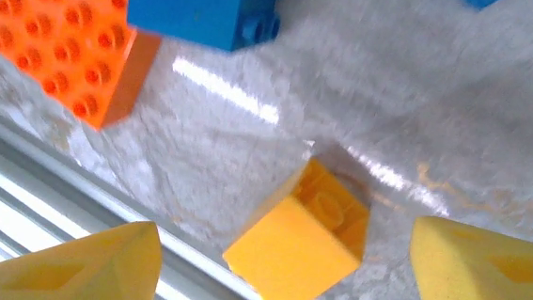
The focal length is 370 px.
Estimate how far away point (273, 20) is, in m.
0.124
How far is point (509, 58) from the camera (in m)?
0.115
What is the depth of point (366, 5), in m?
0.124
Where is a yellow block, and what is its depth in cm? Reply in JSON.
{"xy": [300, 246], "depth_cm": 11.7}
